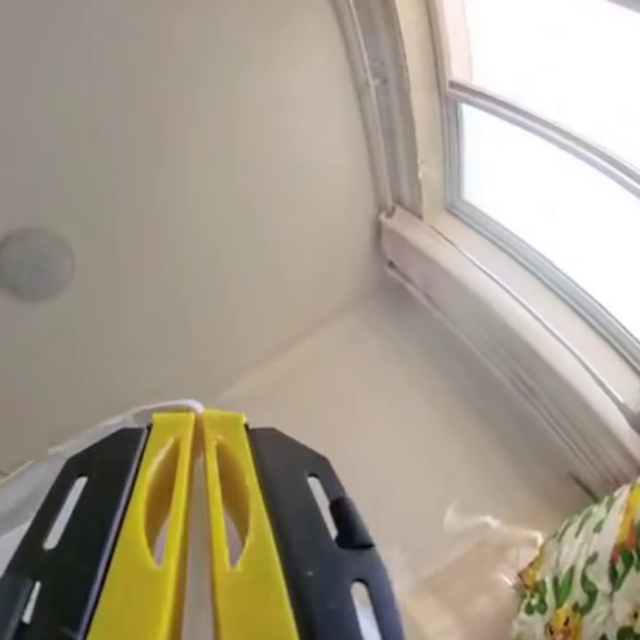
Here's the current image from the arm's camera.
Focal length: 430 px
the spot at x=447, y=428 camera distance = 3.1 m
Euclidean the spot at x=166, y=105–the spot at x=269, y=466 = 2.4 m
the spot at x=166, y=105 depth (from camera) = 2.1 m
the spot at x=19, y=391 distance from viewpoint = 2.5 m
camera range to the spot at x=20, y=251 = 2.0 m
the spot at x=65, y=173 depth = 2.0 m
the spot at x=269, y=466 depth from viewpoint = 0.1 m
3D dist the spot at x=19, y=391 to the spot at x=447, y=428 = 3.1 m
